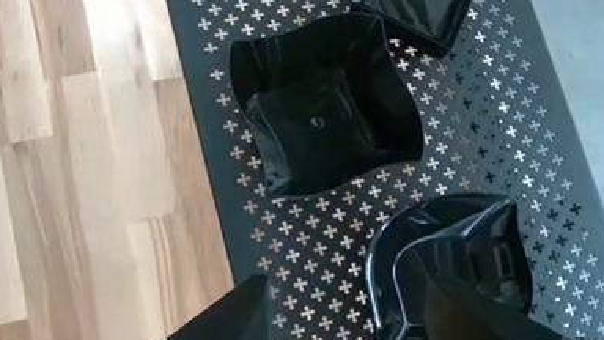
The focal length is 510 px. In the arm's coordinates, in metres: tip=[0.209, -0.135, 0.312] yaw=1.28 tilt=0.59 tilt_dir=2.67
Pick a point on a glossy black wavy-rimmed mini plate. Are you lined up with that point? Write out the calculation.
Glossy black wavy-rimmed mini plate: pixel (331, 112)
Where the gripper would land: (289, 310)
Gap right in the picture ≈ 0.022 m
Gap up in the picture ≈ 0.112 m
Picture right, in the arm's axes = (cos(yaw), sin(yaw)) = (cos(1.28), sin(1.28)) = (0.287, 0.958)
Picture up, in the arm's axes = (-sin(yaw), cos(yaw)) = (-0.958, 0.287)
Move = gap right × picture right + gap up × picture up = 0.022 × (0.287, 0.958) + 0.112 × (-0.958, 0.287) = (-0.101, 0.053) m
Target = tip + move = (0.209, -0.135) + (-0.101, 0.053) = (0.108, -0.082) m
Length of the move = √((-0.101)² + 0.053²) = 0.114 m
Lined up (within 0.02 m)? 0.114 ≥ 0.02, so no
